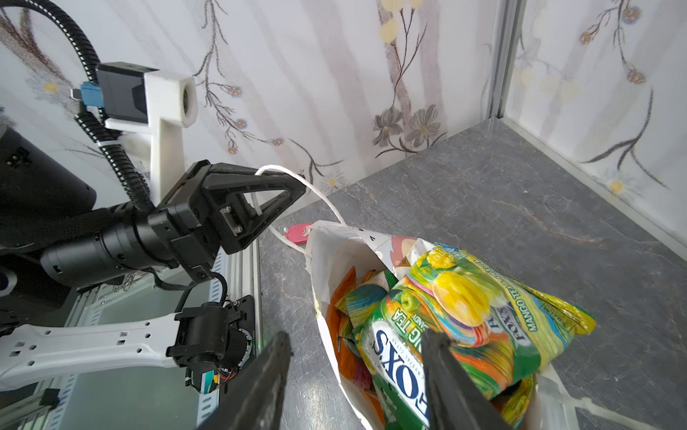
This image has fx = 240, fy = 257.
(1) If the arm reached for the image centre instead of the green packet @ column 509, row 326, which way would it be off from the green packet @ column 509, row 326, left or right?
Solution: left
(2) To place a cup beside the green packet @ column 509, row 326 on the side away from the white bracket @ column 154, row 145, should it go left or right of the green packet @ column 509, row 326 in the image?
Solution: right
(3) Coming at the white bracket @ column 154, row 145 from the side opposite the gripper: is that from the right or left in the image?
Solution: left
